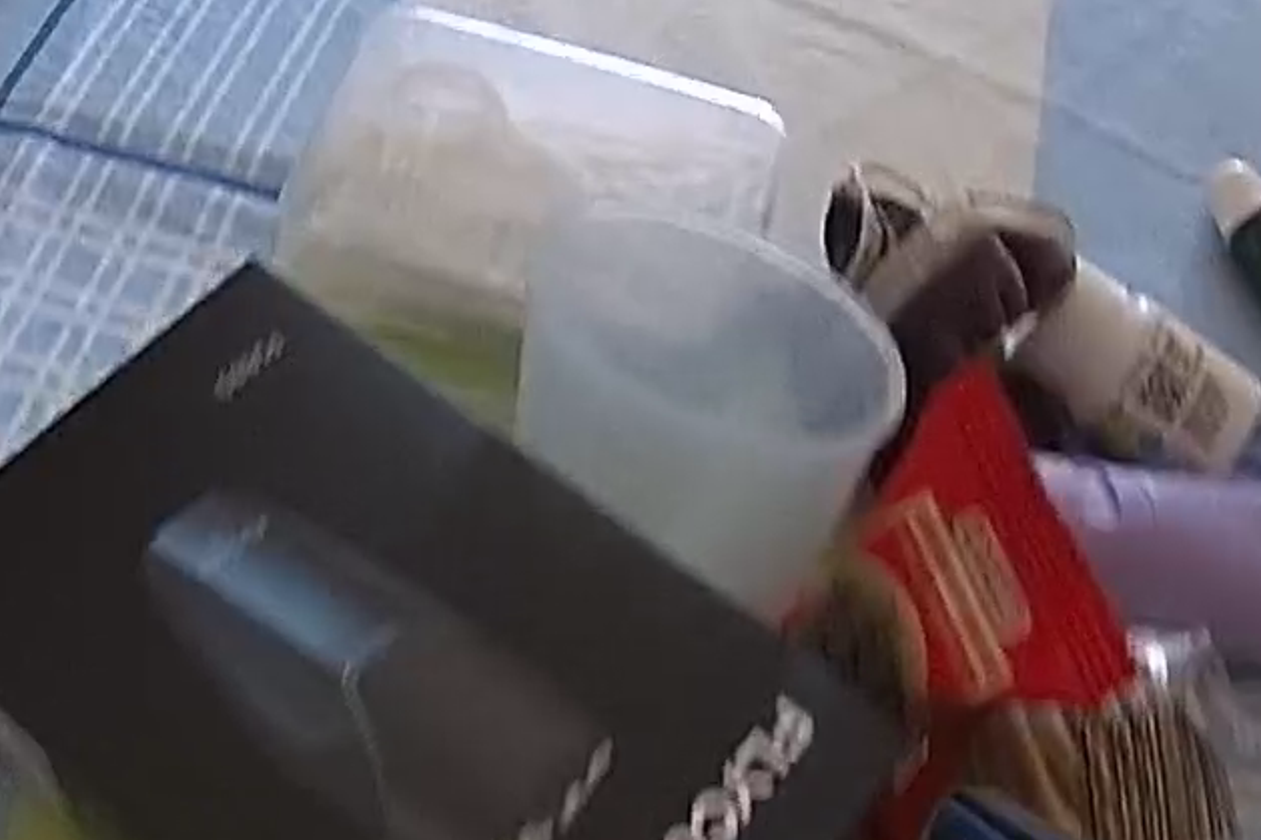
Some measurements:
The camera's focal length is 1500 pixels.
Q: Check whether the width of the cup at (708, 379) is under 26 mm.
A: No.
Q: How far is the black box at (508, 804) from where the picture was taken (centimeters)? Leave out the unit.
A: 17.9
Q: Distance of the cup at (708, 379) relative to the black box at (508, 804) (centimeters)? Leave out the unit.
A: 6.1
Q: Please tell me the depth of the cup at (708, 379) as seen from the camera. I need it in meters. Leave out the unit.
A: 0.195
